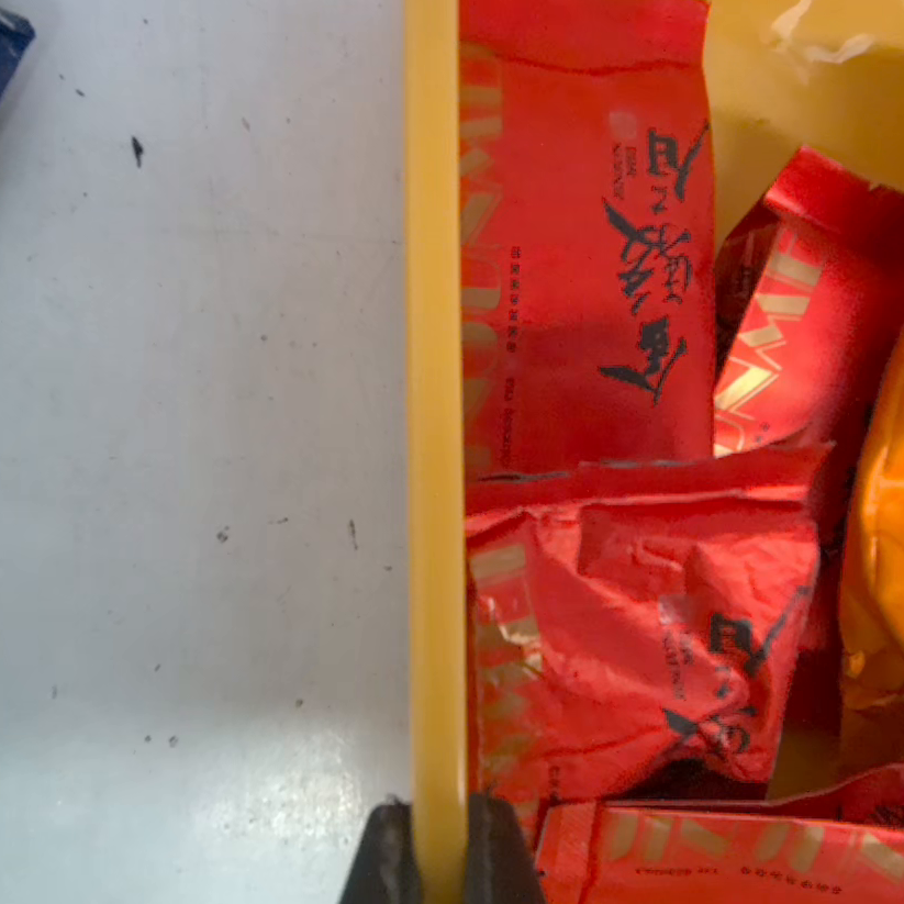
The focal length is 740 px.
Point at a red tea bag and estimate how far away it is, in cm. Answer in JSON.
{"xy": [643, 577], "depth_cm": 11.8}
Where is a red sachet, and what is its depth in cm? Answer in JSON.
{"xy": [583, 165], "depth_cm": 13.1}
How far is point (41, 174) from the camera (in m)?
0.127
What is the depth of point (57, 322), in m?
0.128
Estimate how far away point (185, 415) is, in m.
0.133
